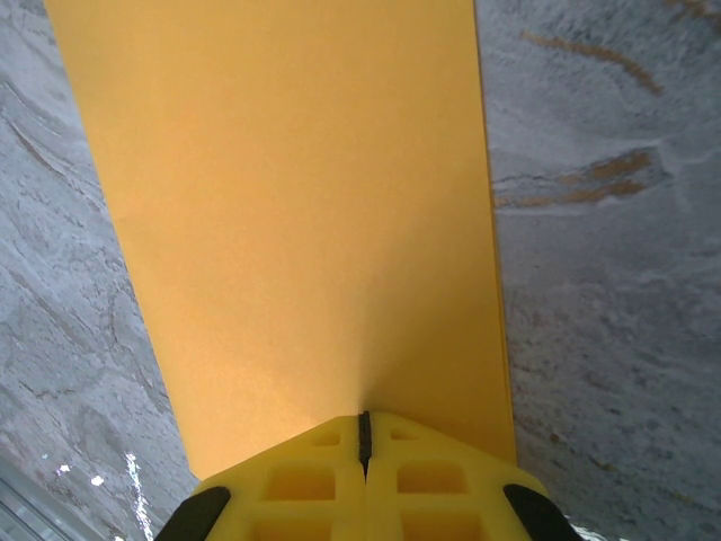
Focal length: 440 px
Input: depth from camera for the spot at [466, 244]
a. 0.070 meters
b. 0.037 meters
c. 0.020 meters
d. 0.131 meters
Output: a. 0.070 meters
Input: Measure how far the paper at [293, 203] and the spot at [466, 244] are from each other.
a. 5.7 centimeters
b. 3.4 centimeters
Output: b. 3.4 centimeters
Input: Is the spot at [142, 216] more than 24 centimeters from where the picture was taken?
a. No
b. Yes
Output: a. No
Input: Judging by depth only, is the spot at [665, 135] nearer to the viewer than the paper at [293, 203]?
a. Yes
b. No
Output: a. Yes
